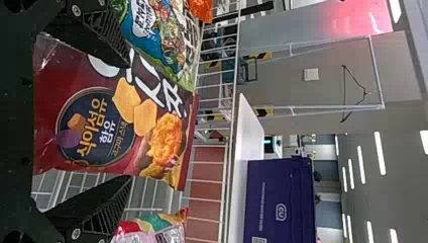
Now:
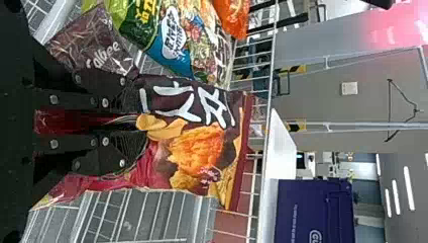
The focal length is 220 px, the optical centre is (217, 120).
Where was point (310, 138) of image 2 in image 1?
[276, 122]
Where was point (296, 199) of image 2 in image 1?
[263, 177]
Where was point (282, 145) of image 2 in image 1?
[250, 129]
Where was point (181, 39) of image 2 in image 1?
[150, 18]
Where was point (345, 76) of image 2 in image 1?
[307, 63]
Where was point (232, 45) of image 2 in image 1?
[200, 27]
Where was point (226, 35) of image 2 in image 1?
[194, 18]
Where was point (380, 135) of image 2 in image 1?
[336, 116]
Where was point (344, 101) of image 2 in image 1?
[307, 87]
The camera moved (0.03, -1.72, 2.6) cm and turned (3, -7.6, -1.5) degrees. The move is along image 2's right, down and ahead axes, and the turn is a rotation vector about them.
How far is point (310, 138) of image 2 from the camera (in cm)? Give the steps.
Match in image 1: (276, 122)
Lens distortion: small
Without the rotation = (276, 122) rotated by (-3, 7.6, 1.5) degrees = (309, 136)
Disparity in y = 136 - 138 = -2 px, too small to triangulate
Estimated depth ~ 224.8 cm
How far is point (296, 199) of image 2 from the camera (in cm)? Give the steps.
Match in image 1: (263, 177)
Lens distortion: small
Without the rotation = (263, 177) rotated by (-3, 7.6, 1.5) degrees = (294, 194)
Disparity in y = 194 - 199 = -5 px, too small to triangulate
Estimated depth ~ 103.9 cm
